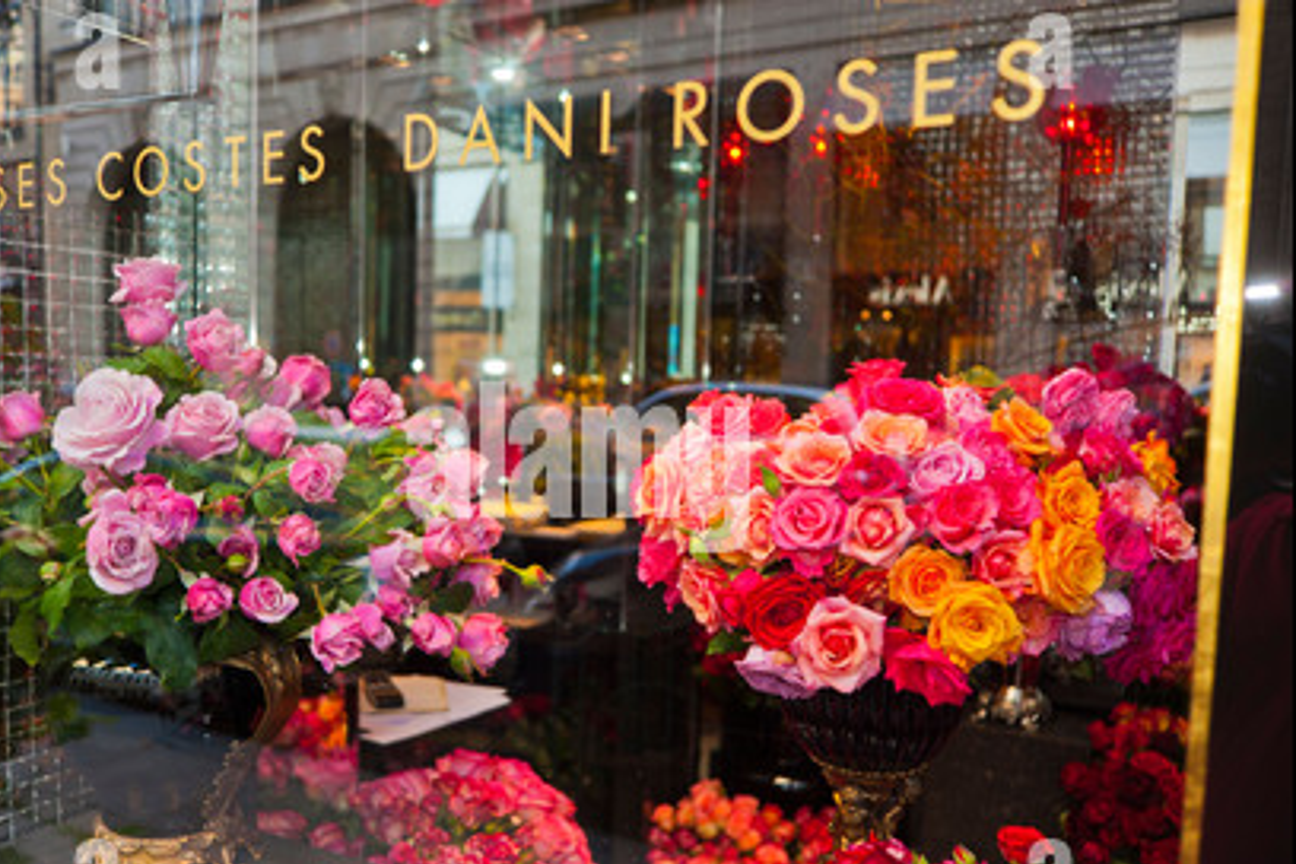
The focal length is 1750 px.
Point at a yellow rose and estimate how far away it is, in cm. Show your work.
Pixel: (976, 624)
Endpoints: (935, 617), (1021, 636)
Apparent size = √((1021 − 935)² + (636 − 617)²) = 88 px
Actual size ≈ 7.2 cm
Distance = focal length × actual size ÷ apparent size = 1750 × 7.2 ÷ 88 = 143.2 cm
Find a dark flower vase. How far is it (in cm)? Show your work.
Pixel: (871, 751)
Endpoints: (868, 681), (875, 837)
Apparent size = √((875 − 868)² + (837 − 681)²) = 156 px
Actual size ≈ 13.8 cm
Distance = focal length × actual size ÷ apparent size = 1750 × 13.8 ÷ 156 = 154.8 cm
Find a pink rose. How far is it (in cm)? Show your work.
Pixel: (109, 424)
Endpoints: (61, 459), (154, 385)
Apparent size = √((154 − 61)² + (459 − 385)²) = 119 px
Actual size ≈ 10.5 cm
Distance = focal length × actual size ÷ apparent size = 1750 × 10.5 ÷ 119 = 154.4 cm
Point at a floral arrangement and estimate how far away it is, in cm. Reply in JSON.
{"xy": [217, 503], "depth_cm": 158.7}
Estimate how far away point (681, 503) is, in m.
1.597
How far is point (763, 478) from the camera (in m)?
1.522
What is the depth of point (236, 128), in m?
1.964
